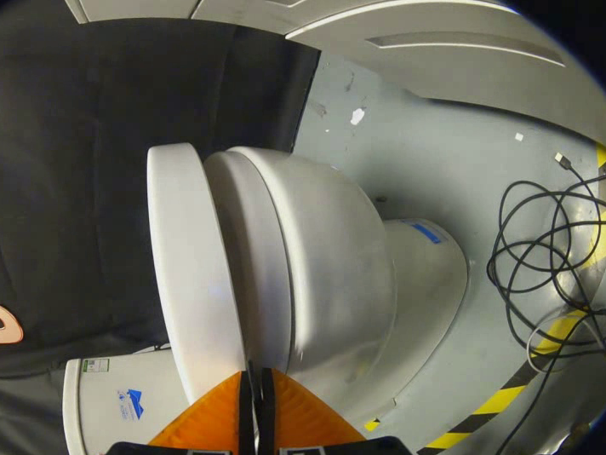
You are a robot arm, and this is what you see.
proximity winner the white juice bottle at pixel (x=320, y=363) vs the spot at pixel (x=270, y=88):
can't see any white juice bottle
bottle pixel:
no bottle visible
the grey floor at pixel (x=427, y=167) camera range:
45.0 cm
